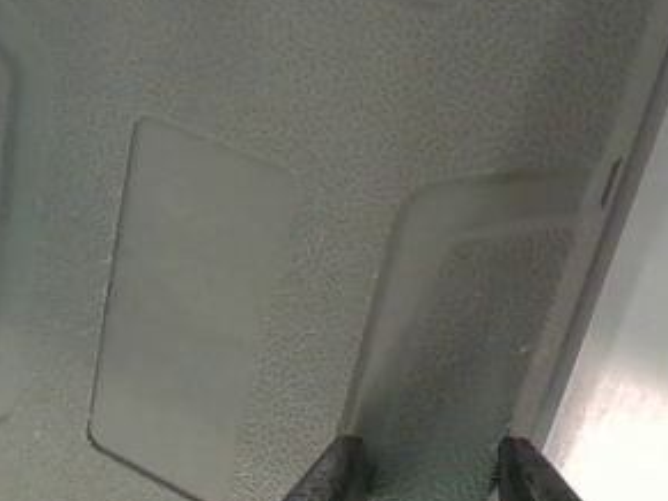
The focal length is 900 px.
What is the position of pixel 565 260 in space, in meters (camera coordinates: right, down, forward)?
(0.033, 0.001, 0.126)

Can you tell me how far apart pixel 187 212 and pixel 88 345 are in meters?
0.035

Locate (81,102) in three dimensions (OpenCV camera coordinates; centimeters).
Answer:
(-4.1, -2.4, 15.8)

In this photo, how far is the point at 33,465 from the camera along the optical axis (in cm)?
18.0

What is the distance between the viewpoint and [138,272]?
0.520ft

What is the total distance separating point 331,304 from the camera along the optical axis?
140 mm

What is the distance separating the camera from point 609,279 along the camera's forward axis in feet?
0.549

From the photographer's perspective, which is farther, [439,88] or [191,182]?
[191,182]

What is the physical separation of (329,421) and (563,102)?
6.2cm

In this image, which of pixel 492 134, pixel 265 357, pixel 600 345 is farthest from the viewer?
pixel 600 345

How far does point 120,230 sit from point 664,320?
0.100 metres

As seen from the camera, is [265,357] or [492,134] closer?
[492,134]

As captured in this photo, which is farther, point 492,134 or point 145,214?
point 145,214

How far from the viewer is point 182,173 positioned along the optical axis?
150 millimetres

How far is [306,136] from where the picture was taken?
139 millimetres

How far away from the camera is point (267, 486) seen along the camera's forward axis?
15.3 centimetres

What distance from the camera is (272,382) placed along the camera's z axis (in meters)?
0.149

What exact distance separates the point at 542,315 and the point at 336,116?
0.138ft

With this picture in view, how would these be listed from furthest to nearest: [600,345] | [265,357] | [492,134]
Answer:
1. [600,345]
2. [265,357]
3. [492,134]

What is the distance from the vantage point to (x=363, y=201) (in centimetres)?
13.5

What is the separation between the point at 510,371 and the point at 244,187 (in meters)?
0.051

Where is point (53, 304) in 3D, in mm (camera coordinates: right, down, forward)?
(-50, 10, 170)

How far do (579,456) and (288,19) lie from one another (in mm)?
102
